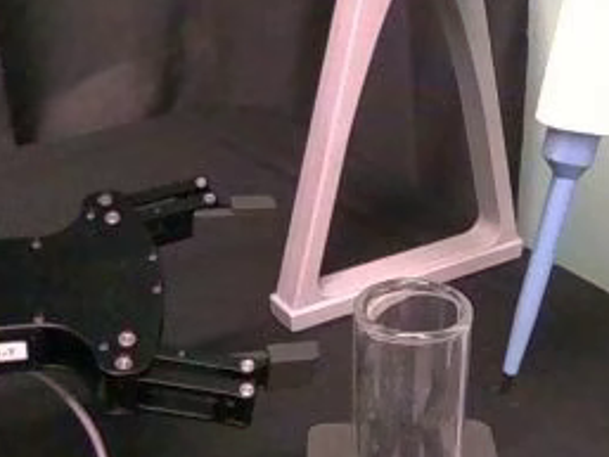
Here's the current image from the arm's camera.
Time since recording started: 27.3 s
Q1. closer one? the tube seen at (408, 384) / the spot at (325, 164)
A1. the tube seen at (408, 384)

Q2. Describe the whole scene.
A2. A black gripper with two open fingers comes in from the left over a dark surface. A clear glass cylinder stands in the foreground, with a pinkish frame-like stand behind it and a white tool with a blue shaft on the right. Dark fabric hangs in the background.

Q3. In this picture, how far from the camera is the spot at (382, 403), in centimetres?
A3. about 14.4 cm

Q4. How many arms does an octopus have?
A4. An octopus has eight arms.

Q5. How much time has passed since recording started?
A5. 27.3 seconds have passed since recording started.

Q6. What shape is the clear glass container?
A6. An open-topped cylinder

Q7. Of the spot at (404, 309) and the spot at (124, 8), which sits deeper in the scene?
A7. the spot at (124, 8)

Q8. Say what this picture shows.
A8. A black two-fingered robot gripper is reaching in near a clear glass tube, a pinkish stand and a white and blue tool.

